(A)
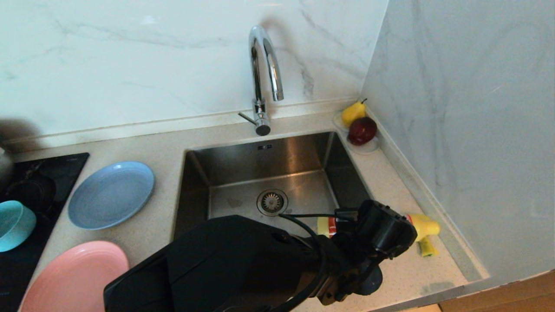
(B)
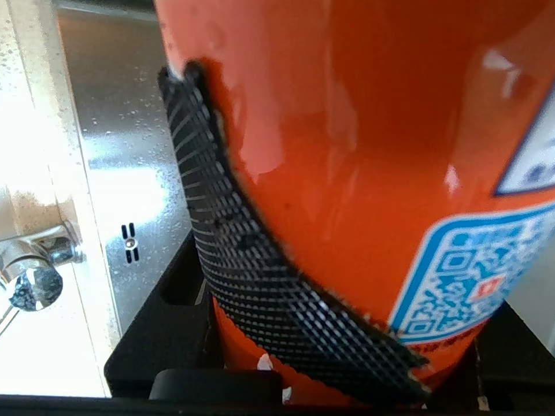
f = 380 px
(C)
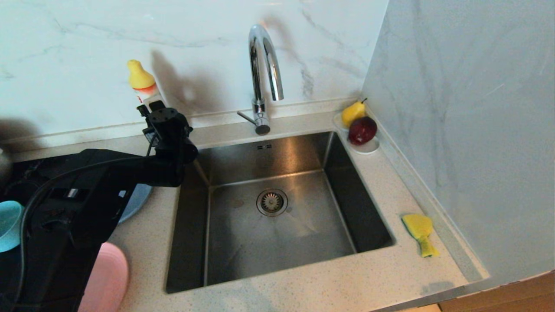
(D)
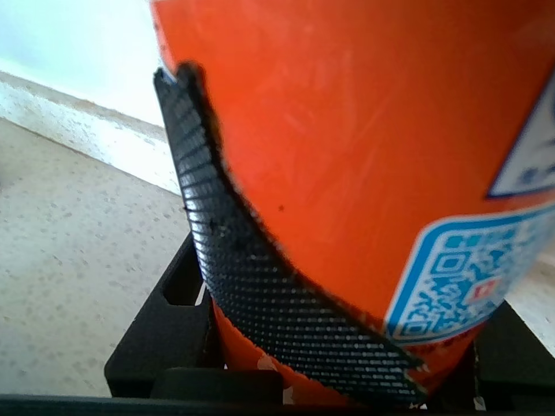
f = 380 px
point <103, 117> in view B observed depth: 36.4 cm
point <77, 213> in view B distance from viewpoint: 38.2 cm
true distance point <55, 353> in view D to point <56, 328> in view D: 1.5 cm
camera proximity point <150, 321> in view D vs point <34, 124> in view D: point <150, 321> in view D
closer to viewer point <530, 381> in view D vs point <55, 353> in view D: point <530, 381> in view D
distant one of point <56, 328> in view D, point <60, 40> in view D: point <60, 40> in view D
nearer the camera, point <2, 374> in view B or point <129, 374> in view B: point <129, 374> in view B
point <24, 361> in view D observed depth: 18.1 cm
